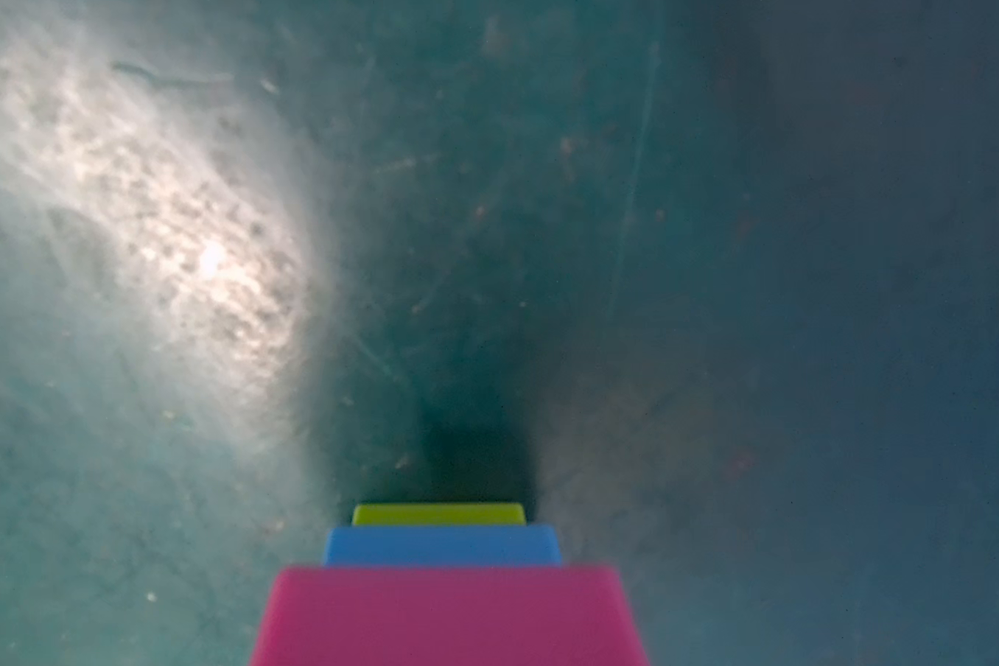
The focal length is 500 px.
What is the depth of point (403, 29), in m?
0.07
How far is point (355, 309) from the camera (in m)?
0.08
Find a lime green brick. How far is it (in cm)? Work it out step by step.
Pixel: (373, 513)
Opposite edges: (353, 515), (524, 513)
Apparent size = √((524 - 353)² + (515 - 513)²) = 171 px
Real size ≈ 3.0 cm
Depth = focal length × real size / apparent size = 500 × 3.0 / 171 = 8.8 cm
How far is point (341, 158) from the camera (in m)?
0.07
